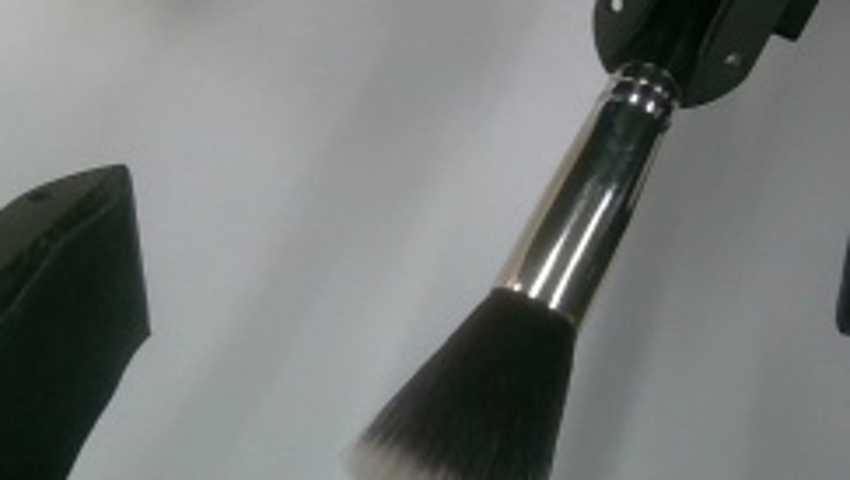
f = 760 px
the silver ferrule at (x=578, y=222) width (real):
1.2 cm.
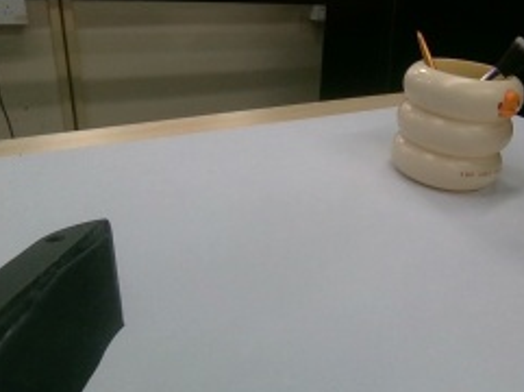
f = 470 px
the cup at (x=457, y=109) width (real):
9.6 cm.
